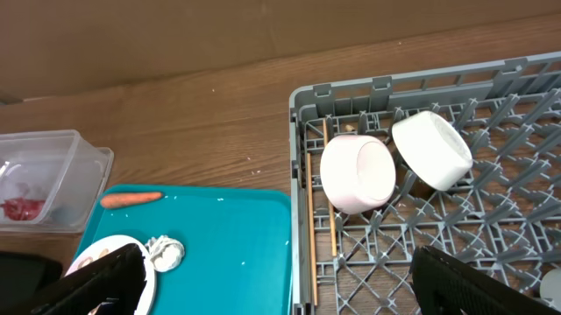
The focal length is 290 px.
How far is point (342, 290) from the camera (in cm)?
41.0
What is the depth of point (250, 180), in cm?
53.6
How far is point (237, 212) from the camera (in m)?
0.510
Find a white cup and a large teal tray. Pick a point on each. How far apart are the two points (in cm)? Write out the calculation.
White cup: pixel (357, 167), depth ≈ 36.7 cm
Large teal tray: pixel (229, 223), depth ≈ 50.3 cm
Difference in the image plane ≈ 21.5 cm
Depth difference = 50.3 − 36.7 = 13.6 cm
Distance = √(difference in the image plane² + depth difference²) = √(21.5² + 13.6²) = 25.4 cm
